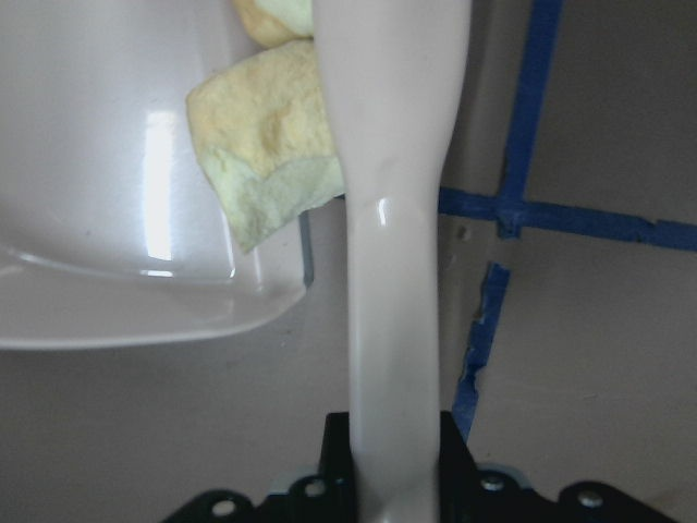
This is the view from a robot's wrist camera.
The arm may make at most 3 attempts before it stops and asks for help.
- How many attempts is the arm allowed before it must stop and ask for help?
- 3 attempts
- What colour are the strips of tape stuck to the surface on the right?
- The strips of tape are blue.
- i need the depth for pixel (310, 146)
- 15.5 centimetres
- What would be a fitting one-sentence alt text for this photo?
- A gripper holds a smooth white tool beside a pale container with crinkled pieces at its edge, above a surface marked with tape.
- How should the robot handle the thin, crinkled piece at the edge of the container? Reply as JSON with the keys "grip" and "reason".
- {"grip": "gentle", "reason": "it looks thin and could be crushed or torn"}
